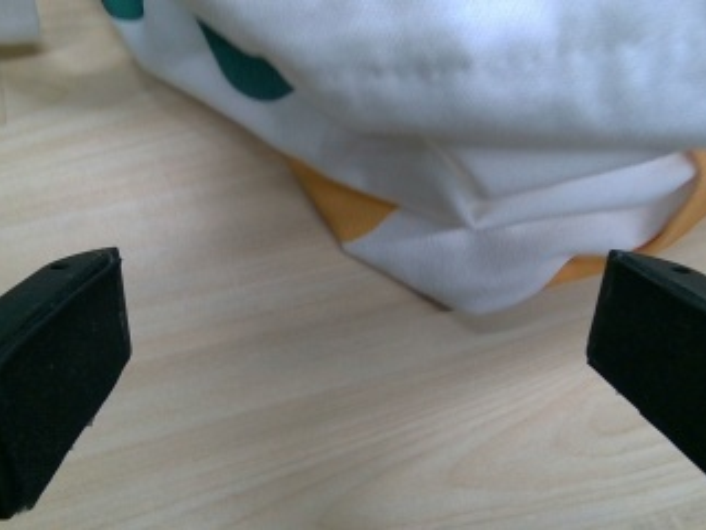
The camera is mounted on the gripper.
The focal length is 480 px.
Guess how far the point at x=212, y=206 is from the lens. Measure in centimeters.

16.9

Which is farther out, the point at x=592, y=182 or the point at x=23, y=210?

point at x=23, y=210

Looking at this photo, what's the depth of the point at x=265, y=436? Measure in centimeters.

15.2

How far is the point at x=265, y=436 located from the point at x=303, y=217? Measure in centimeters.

7.5

